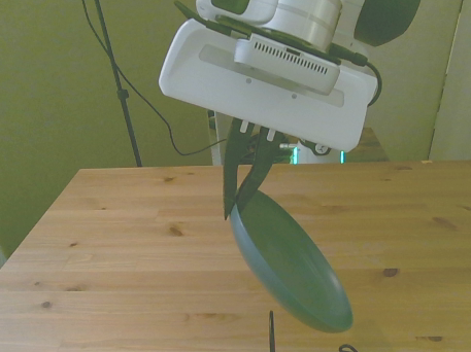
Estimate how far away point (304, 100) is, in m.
0.383
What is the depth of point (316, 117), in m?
0.388
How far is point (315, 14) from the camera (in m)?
0.345
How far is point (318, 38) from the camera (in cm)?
35.5
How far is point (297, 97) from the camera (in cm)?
38.1
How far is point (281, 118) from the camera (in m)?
0.384
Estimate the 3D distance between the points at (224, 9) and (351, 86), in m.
0.138
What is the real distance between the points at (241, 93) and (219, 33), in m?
0.055
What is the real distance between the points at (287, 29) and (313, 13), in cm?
2.7
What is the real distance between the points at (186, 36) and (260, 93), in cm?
8.2
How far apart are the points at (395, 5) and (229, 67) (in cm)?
19.3
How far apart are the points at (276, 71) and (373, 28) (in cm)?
14.1
